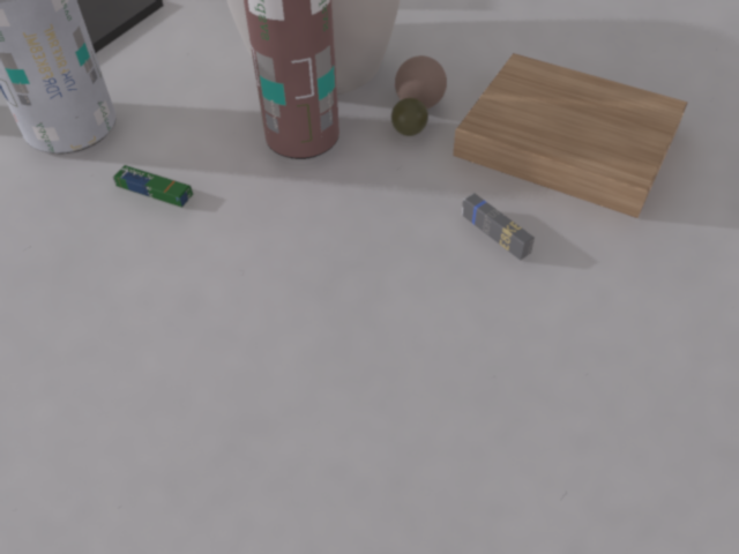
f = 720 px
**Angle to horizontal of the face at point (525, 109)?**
~0 deg

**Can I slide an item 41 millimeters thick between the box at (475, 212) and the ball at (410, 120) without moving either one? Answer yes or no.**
Yes

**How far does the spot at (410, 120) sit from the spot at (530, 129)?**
~82 millimeters

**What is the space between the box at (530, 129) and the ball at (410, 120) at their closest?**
~26 millimeters

